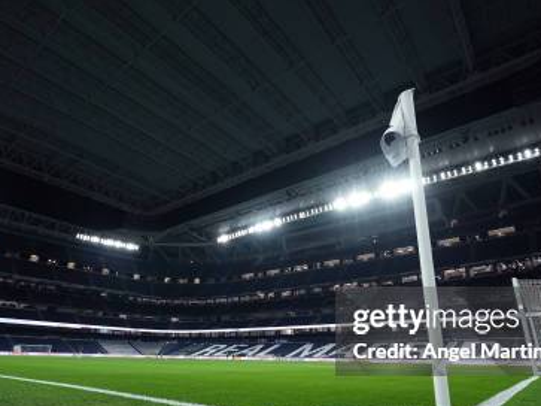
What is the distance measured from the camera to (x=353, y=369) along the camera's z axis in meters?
17.9

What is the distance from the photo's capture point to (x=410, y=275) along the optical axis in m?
42.5

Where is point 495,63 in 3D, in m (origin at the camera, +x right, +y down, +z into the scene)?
(11.87, -7.27, 20.99)

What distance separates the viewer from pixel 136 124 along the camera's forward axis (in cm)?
2535

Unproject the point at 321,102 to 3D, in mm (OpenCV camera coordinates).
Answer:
(3105, -6198, 24125)

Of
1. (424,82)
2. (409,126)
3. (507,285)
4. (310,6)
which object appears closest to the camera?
(409,126)

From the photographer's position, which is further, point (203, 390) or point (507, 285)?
point (507, 285)

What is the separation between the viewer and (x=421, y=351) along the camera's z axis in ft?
105

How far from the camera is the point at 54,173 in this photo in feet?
102

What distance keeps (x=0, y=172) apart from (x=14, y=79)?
9.57 metres

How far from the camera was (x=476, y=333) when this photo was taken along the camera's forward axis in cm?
3328

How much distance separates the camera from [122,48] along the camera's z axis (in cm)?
1935

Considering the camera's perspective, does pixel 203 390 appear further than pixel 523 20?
No

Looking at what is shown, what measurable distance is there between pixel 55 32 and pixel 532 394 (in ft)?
74.4

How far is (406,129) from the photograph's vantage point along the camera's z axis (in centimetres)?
368

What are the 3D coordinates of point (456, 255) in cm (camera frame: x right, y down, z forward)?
(1940, 572, 3970)

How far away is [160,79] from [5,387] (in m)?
17.9

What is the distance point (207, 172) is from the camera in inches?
1278

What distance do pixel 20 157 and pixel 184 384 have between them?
1069 inches

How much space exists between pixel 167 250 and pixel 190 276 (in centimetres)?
642

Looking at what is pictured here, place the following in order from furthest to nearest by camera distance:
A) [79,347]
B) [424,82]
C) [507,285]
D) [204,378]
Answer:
[79,347] > [507,285] > [424,82] > [204,378]

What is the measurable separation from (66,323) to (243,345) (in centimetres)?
2385

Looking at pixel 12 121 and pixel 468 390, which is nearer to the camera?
pixel 468 390
